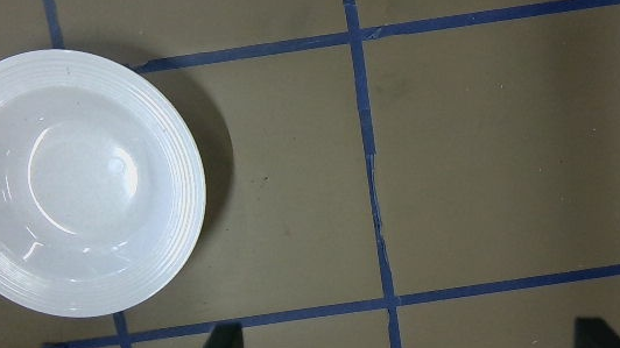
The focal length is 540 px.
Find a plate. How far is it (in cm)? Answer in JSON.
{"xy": [97, 175], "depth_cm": 46.8}
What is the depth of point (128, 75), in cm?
42.8
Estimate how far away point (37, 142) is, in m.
0.46
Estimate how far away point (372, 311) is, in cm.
49.9
